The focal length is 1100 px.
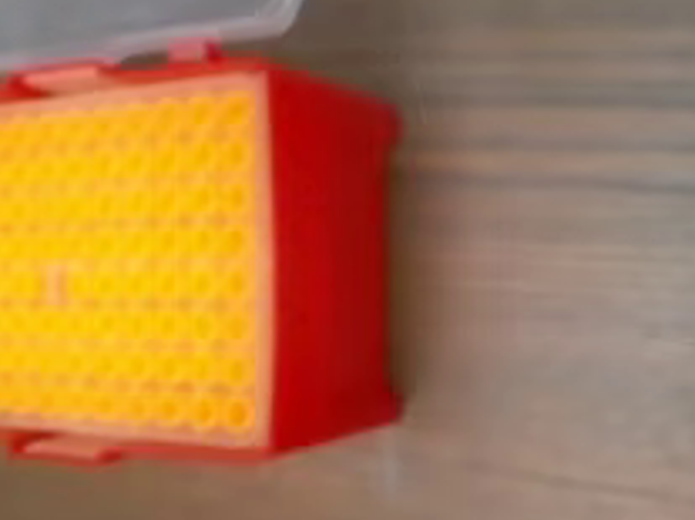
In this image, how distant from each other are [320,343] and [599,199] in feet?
0.24

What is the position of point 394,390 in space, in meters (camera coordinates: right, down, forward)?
(0.012, 0.033, 0.279)

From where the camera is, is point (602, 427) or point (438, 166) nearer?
point (602, 427)

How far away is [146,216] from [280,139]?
3.8cm

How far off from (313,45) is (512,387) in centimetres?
10.5

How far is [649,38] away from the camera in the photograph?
0.25 meters

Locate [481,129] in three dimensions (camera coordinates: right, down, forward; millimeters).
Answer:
(32, -32, 271)

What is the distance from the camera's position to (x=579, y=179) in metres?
0.26

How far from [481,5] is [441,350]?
85 millimetres

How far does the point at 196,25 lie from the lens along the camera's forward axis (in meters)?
0.25

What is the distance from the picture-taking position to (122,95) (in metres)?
0.25

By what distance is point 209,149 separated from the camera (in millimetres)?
239

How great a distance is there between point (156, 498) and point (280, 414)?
0.336 feet

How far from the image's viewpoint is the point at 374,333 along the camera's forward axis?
0.27 m

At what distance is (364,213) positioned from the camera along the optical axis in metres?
0.27

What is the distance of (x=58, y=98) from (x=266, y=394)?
0.09m

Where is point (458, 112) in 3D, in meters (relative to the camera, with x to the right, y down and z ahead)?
(0.027, -0.036, 0.274)

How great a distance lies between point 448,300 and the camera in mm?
274

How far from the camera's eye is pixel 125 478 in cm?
32.3
